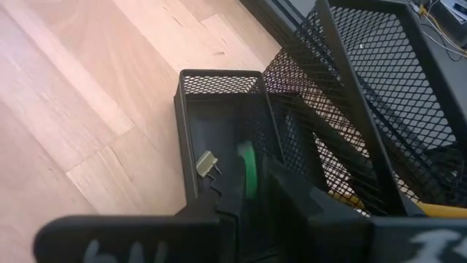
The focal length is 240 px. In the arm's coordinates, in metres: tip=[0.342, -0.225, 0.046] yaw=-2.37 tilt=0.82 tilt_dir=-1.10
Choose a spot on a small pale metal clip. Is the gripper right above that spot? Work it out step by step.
Small pale metal clip: at (206, 164)
Where the gripper would land: (223, 189)
Offset right in the picture ≈ -0.013 m
Offset up in the picture ≈ 0.014 m
Picture right, in the arm's axes = (cos(yaw), sin(yaw)) = (cos(-2.37), sin(-2.37)) = (-0.717, -0.697)
Picture up, in the arm's axes = (-sin(yaw), cos(yaw)) = (0.697, -0.717)
Move = offset right · picture right + offset up · picture up = -0.013 · (-0.717, -0.697) + 0.014 · (0.697, -0.717) = (0.019, -0.001) m
Target = tip + move = (0.342, -0.225) + (0.019, -0.001) = (0.361, -0.226) m
Length of the move = √(0.019² + (-0.001)²) = 0.019 m
Lined up (within 0.02 m)? 0.019 < 0.02, so yes
